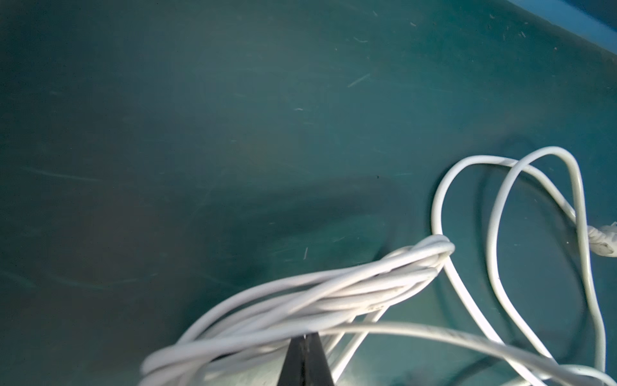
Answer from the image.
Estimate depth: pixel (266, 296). 12.5 cm.
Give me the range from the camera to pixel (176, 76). 11.9 cm.
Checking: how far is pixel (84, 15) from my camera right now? 10.8 cm.
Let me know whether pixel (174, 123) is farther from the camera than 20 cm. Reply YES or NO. NO.
